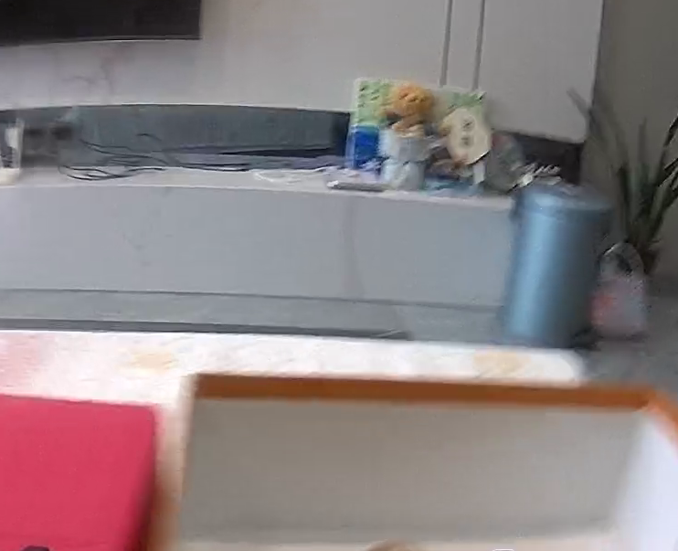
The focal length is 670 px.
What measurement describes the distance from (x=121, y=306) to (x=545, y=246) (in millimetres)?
1088

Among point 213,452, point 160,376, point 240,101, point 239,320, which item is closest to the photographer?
point 213,452

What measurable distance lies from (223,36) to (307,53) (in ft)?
0.785

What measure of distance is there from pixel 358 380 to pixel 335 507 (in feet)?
0.283

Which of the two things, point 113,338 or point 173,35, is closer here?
point 113,338

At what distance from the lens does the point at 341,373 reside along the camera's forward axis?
626 millimetres

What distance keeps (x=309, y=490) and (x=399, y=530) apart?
0.225 feet

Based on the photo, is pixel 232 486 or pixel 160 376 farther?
pixel 160 376

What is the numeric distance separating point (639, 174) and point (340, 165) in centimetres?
95.9

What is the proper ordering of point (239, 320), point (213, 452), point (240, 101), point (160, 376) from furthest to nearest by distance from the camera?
point (240, 101), point (239, 320), point (160, 376), point (213, 452)

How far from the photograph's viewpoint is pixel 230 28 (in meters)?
1.844

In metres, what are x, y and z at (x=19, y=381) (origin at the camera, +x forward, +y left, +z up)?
(0.552, 0.278, -0.086)

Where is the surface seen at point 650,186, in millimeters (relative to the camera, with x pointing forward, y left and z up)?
(1912, -929, 293)

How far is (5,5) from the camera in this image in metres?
1.653

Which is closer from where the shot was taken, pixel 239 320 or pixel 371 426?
pixel 371 426

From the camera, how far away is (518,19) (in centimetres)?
190.7

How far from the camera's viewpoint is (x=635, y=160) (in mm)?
2078

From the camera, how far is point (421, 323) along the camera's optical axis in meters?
1.796

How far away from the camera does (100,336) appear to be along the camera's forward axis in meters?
0.644

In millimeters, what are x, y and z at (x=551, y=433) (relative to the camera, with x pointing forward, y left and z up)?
(406, -133, -94)

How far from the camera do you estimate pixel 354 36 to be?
1889 mm

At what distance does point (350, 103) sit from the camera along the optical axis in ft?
6.421

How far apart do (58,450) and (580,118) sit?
202.9 cm
